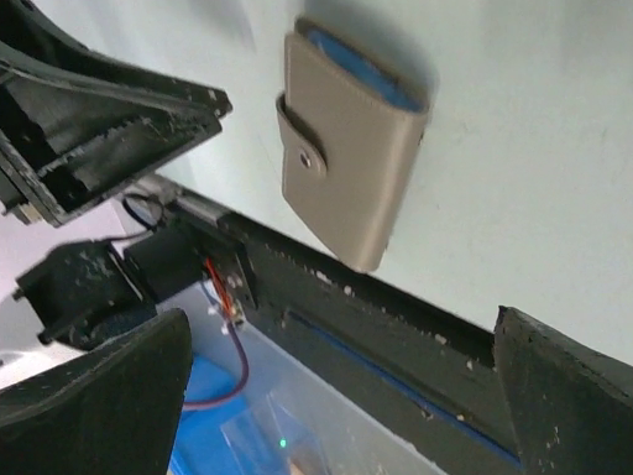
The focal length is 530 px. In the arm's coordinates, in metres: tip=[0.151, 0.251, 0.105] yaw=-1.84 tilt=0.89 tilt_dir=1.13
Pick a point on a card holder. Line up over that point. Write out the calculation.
Card holder: pixel (352, 135)
Where the gripper would land: (537, 194)
Error right in the image: about -0.077 m
Error up in the image: about -0.004 m
Image right, in the arm's axes = (cos(yaw), sin(yaw)) = (cos(-1.84), sin(-1.84)) = (-0.266, -0.964)
Image up, in the arm's axes = (-sin(yaw), cos(yaw)) = (0.964, -0.266)
Move = error right * image right + error up * image up = -0.077 * (-0.266, -0.964) + (-0.004) * (0.964, -0.266) = (0.017, 0.075) m
New position = tip + move = (0.151, 0.251) + (0.017, 0.075) = (0.168, 0.326) m
Length of the move = sqrt(0.017^2 + 0.075^2) = 0.077 m
Lined up to begin with (within 0.02 m)? 0.077 >= 0.02, so no
